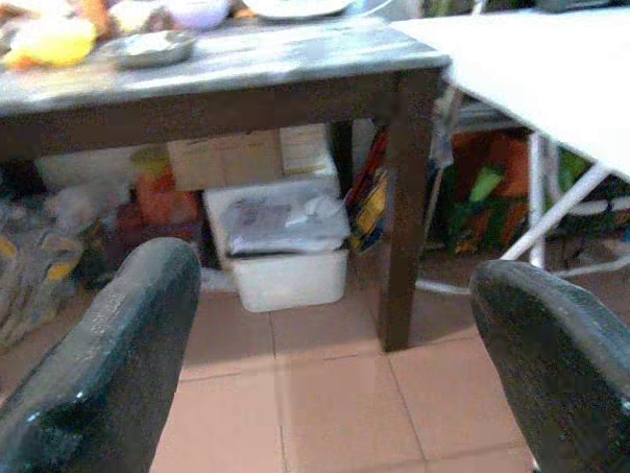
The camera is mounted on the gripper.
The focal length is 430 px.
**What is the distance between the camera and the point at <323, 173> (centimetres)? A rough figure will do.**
126 centimetres.

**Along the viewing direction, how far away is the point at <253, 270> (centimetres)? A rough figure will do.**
110 centimetres.

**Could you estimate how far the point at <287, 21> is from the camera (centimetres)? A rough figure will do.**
95 centimetres.

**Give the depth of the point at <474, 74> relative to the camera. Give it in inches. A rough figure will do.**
24 inches.

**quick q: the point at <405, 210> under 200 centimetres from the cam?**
Yep.

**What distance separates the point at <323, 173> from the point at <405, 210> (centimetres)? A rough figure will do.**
48 centimetres.

